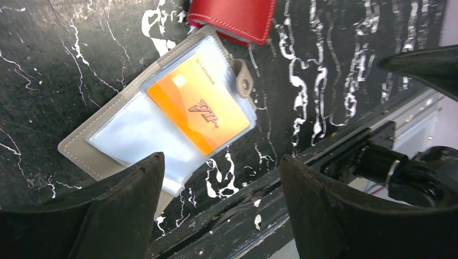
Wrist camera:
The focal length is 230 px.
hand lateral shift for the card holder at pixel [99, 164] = left: 93 mm
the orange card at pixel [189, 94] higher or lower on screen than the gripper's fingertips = higher
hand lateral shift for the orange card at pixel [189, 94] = left: 27 mm
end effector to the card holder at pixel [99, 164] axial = 12 mm
